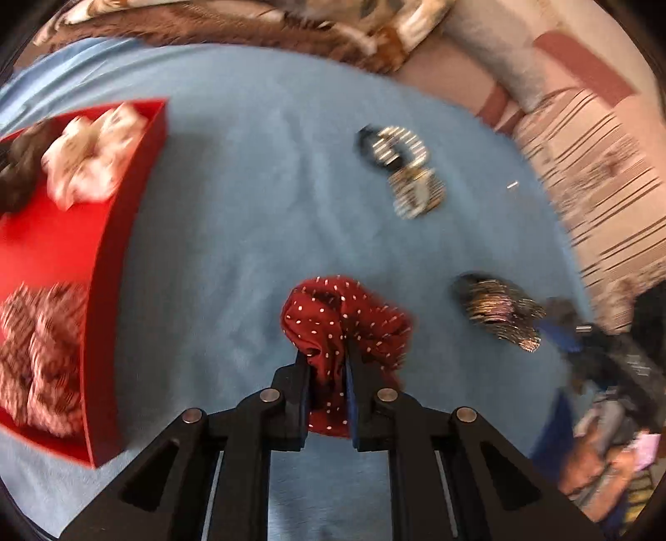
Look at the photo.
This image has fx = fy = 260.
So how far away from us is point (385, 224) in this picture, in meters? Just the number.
0.197
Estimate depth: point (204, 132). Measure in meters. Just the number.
0.170
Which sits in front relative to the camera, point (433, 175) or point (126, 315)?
point (126, 315)
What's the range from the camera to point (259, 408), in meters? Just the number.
0.071
